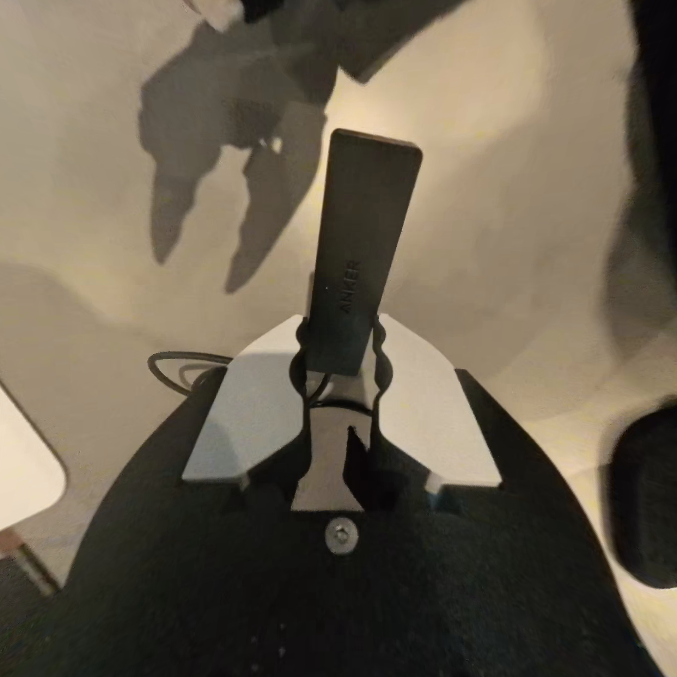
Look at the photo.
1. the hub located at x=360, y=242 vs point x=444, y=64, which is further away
Point x=444, y=64 is the more distant one.
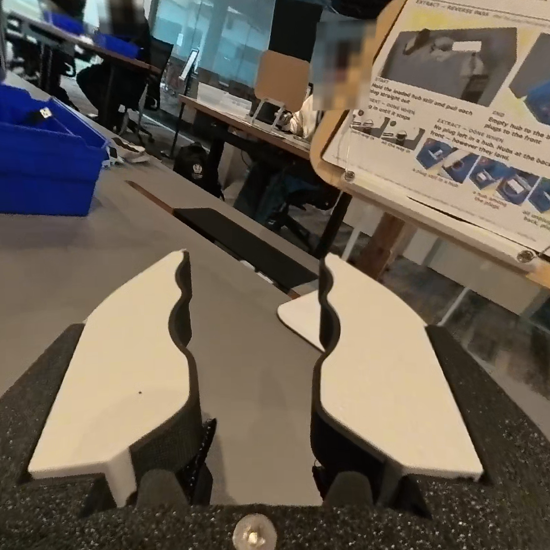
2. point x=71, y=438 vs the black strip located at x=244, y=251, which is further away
The black strip located at x=244, y=251 is the more distant one.
